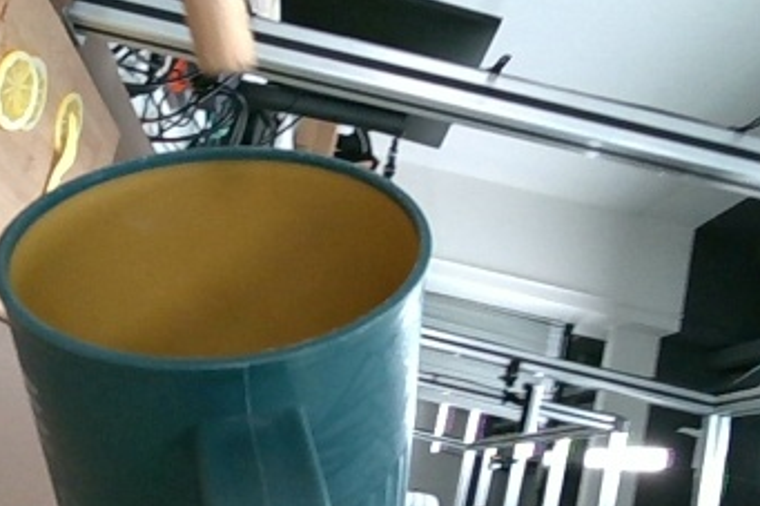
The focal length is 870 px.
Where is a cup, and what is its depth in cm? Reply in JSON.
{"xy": [215, 304], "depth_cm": 20.1}
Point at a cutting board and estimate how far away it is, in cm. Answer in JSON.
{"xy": [3, 168], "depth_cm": 66.9}
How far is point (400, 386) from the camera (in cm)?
15.0
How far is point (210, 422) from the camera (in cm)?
13.0
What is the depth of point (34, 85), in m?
0.675
